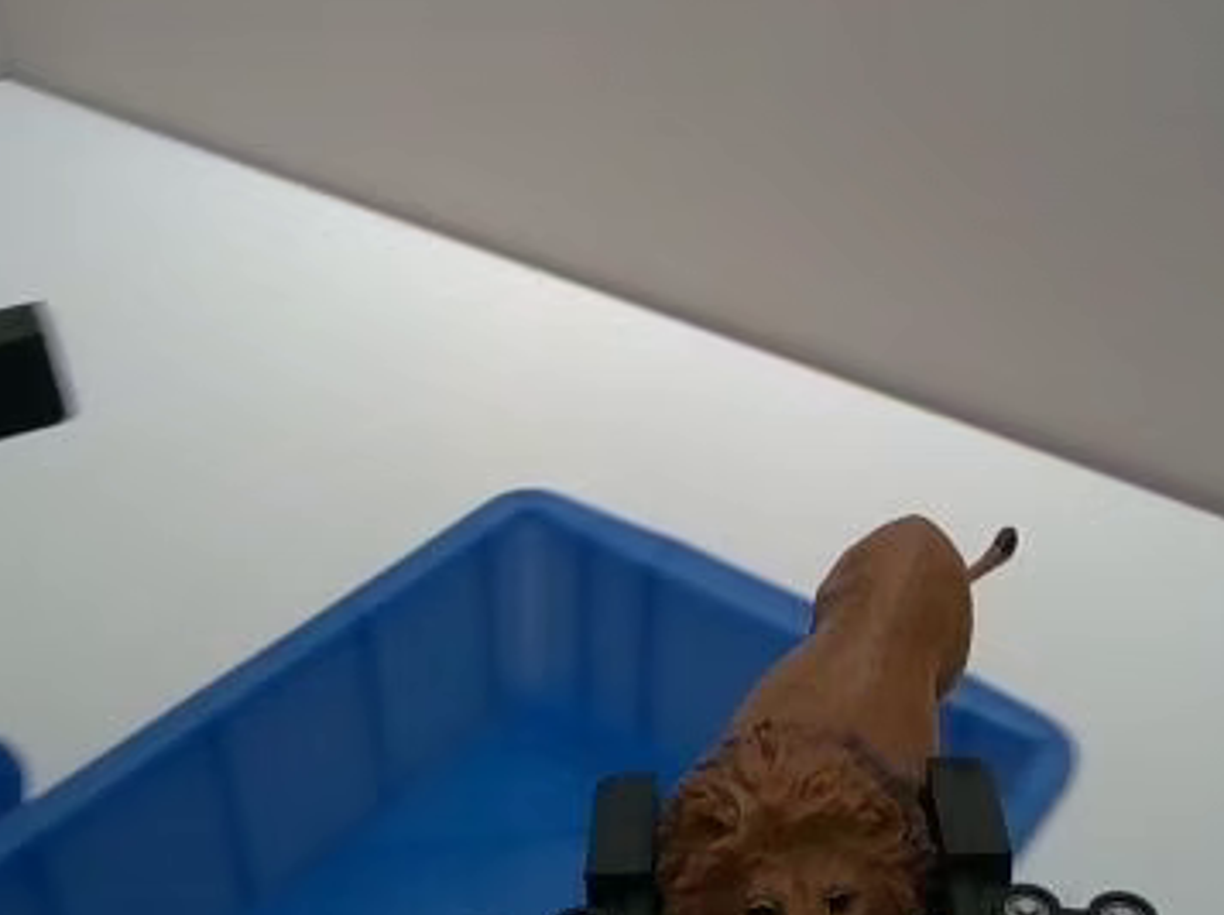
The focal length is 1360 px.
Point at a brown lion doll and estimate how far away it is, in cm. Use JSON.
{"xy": [855, 676], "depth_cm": 17.3}
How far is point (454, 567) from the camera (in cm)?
36.9
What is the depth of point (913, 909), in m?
0.157
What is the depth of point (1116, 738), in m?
0.428
